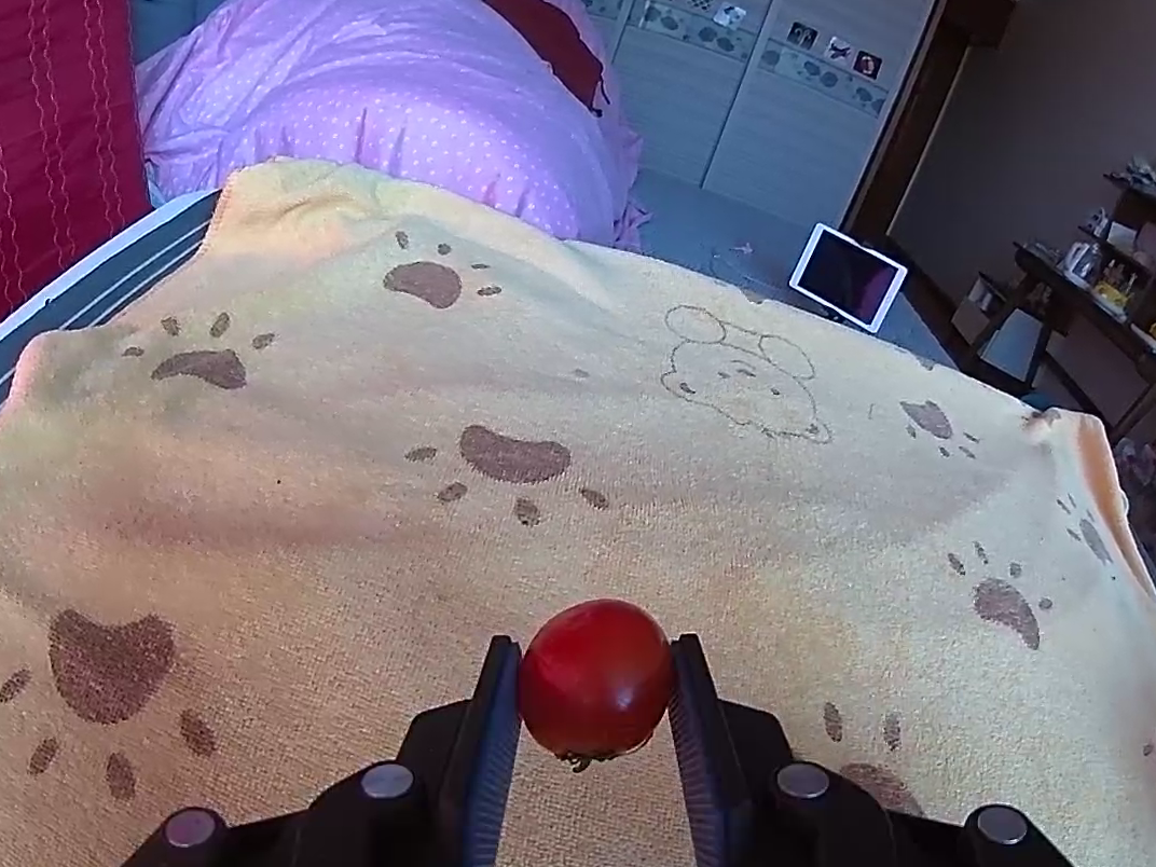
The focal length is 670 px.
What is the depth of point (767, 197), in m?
3.403
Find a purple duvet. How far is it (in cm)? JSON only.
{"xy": [382, 68], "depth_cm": 81.9}
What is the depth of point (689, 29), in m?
2.913
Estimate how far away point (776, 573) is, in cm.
24.5
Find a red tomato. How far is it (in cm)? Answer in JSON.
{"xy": [597, 671], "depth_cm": 11.0}
